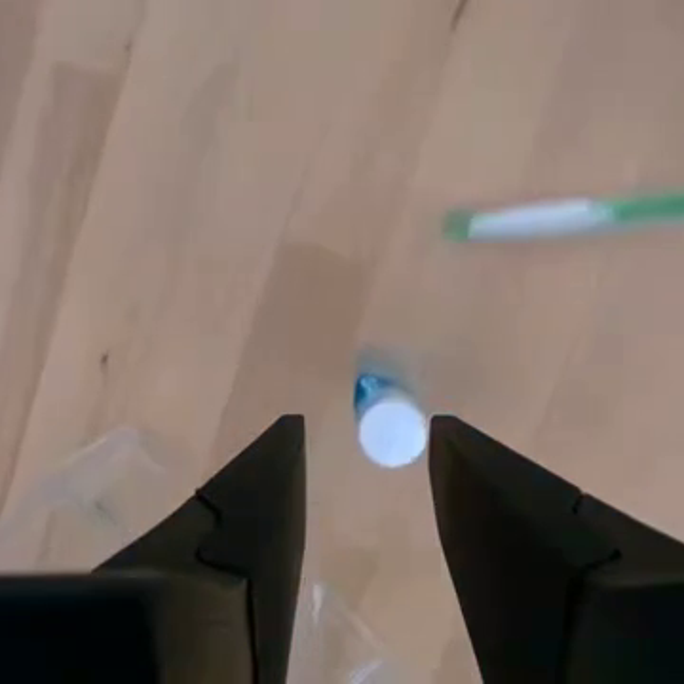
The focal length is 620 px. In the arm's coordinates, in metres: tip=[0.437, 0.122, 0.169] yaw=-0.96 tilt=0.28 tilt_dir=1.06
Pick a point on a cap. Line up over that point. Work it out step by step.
Cap: at (390, 428)
Spot straight below the gripper: (388, 337)
Gap right in the image ≈ 0.002 m
Gap up in the image ≈ -0.021 m
Image right, in the arm's axes = (cos(yaw), sin(yaw)) = (cos(-0.96), sin(-0.96)) = (0.574, -0.819)
Image up, in the arm's axes = (-sin(yaw), cos(yaw)) = (0.819, 0.574)
Move = gap right × image right + gap up × image up = 0.002 × (0.574, -0.819) + (-0.021) × (0.819, 0.574) = (-0.016, -0.014) m
New position = tip + move = (0.437, 0.122) + (-0.016, -0.014) = (0.421, 0.108) m
Distance to move = √((-0.016)² + (-0.014)²) = 0.021 m
Lined up to begin with (within 0.02 m)? 0.021 ≥ 0.02, so no
